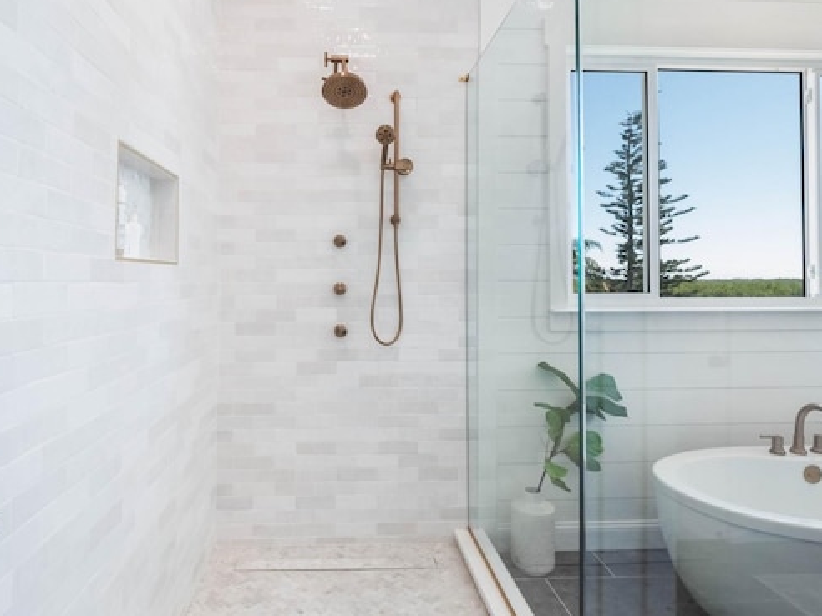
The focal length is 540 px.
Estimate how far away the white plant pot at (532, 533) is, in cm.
171.8
